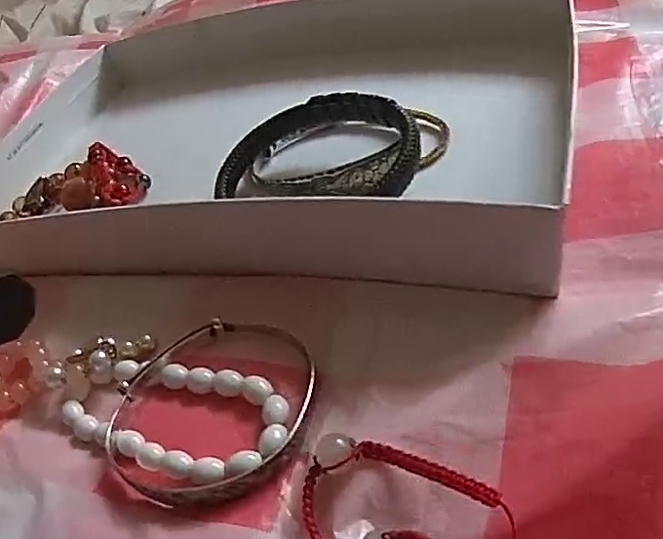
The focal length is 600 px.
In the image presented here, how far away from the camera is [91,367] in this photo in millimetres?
186

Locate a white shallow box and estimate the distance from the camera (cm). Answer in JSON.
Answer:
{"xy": [284, 246], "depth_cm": 19.4}

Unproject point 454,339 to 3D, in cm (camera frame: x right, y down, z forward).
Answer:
(3.5, 2.0, 16.8)

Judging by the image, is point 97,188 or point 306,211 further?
point 97,188

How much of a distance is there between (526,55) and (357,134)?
10.1cm

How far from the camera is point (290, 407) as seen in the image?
16.5 centimetres

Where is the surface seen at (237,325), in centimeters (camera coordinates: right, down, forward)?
(-3.0, 1.7, 19.1)

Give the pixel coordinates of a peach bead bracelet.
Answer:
[16, 382]

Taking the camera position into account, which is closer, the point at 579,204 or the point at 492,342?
the point at 492,342

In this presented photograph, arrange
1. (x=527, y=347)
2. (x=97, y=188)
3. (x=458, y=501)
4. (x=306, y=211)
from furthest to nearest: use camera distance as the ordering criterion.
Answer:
1. (x=97, y=188)
2. (x=306, y=211)
3. (x=527, y=347)
4. (x=458, y=501)

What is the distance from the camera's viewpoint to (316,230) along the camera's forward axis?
0.18 m

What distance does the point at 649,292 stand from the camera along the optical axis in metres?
0.15

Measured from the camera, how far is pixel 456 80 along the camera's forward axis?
276mm

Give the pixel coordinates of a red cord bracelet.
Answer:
(410, 509)

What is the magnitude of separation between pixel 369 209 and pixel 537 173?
0.268 ft

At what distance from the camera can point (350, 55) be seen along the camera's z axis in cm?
31.9

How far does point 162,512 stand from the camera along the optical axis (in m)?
0.15

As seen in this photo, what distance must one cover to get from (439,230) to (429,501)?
2.99 inches

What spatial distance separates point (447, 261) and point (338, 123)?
0.12 m

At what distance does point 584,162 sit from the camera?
0.685 feet

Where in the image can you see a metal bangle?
(298,392)

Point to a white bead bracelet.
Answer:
(196, 421)
